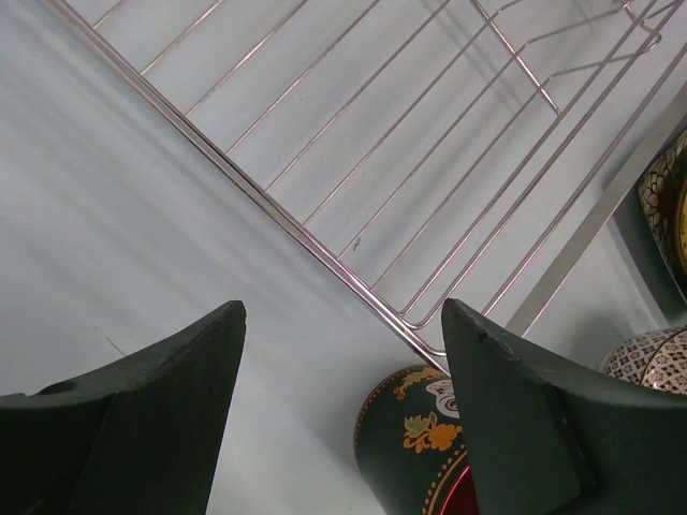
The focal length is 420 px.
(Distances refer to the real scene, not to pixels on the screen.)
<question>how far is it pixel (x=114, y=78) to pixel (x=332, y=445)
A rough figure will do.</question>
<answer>268 millimetres.</answer>
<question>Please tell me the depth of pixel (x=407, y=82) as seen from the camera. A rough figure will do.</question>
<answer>296 millimetres.</answer>
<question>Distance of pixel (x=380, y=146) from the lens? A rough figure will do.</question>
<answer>291 millimetres.</answer>
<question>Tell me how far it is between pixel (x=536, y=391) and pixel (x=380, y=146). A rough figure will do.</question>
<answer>237 millimetres.</answer>
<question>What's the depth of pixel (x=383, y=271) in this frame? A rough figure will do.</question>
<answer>296 millimetres.</answer>
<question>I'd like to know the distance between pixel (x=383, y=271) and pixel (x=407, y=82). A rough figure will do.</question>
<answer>135 millimetres.</answer>
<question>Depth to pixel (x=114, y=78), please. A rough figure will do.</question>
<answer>239 millimetres.</answer>
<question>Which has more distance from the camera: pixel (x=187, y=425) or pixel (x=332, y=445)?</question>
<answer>Pixel (x=332, y=445).</answer>
